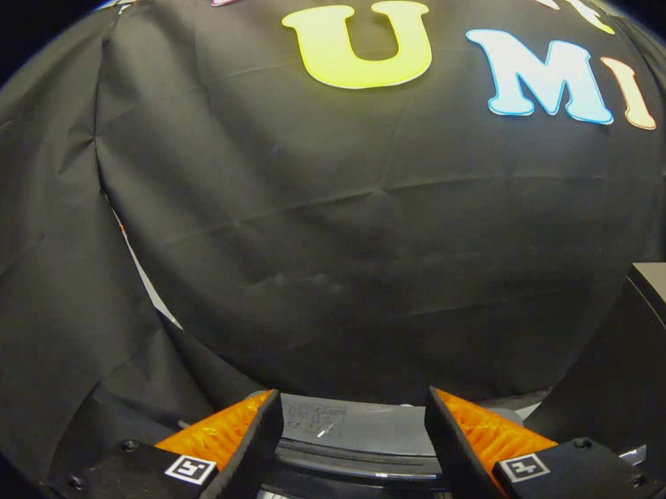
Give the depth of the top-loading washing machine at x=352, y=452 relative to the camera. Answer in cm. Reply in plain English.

From the lens, the top-loading washing machine at x=352, y=452 is about 25 centimetres away.

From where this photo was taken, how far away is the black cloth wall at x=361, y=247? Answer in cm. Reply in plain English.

In camera coordinates, the black cloth wall at x=361, y=247 has a depth of 68 centimetres.

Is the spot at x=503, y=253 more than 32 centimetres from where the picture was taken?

yes

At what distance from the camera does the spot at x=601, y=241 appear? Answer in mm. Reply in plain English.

Seen from the camera, the spot at x=601, y=241 lies at a depth of 564 millimetres.

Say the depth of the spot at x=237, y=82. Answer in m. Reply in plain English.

In this image, the depth of the spot at x=237, y=82 is roughly 0.51 metres.

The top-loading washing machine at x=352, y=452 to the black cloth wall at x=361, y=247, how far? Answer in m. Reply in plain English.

In the real scene, the top-loading washing machine at x=352, y=452 and the black cloth wall at x=361, y=247 are separated by 0.50 metres, point to point.

